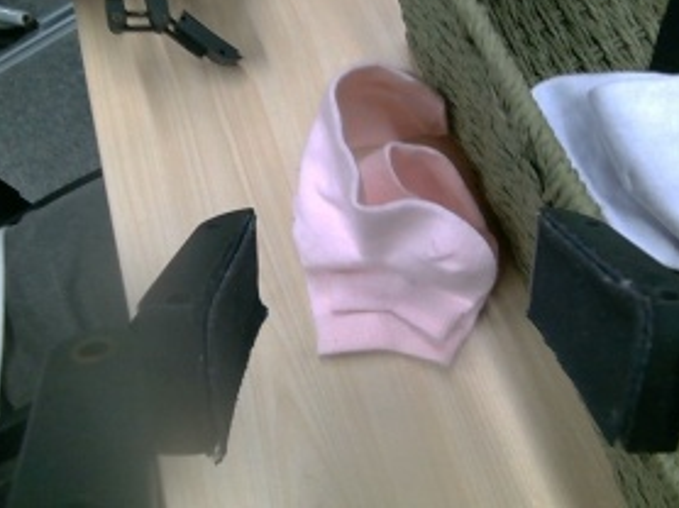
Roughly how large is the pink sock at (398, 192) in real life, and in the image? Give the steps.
Physical span ≈ 12.2 cm
Opposite edges: (386, 350), (408, 75)
Span in pixels = √((408 − 386)² + (350 − 75)²) = 276 px
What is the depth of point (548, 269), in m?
0.094
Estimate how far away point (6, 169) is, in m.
1.233
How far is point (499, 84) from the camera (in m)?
0.145
